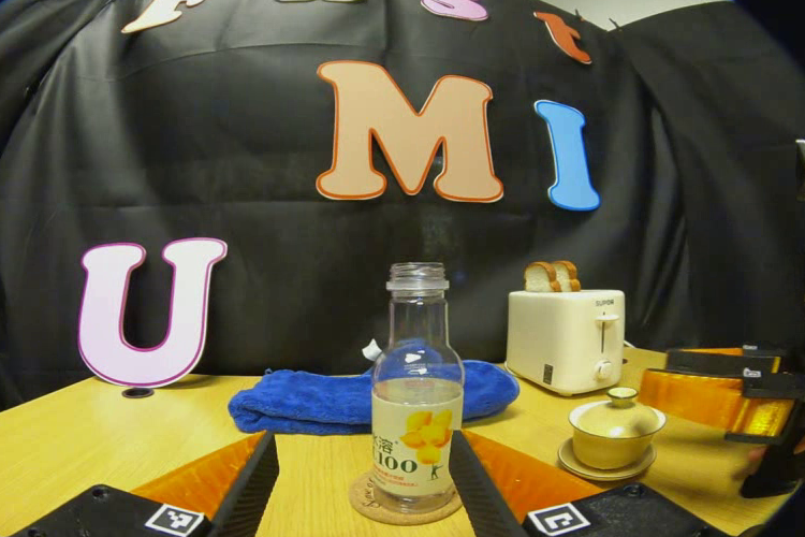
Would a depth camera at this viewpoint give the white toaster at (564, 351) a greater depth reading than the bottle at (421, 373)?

Yes.

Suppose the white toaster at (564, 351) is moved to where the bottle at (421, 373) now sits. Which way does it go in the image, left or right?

Left.

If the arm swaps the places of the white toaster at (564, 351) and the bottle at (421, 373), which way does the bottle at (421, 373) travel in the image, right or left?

Right.

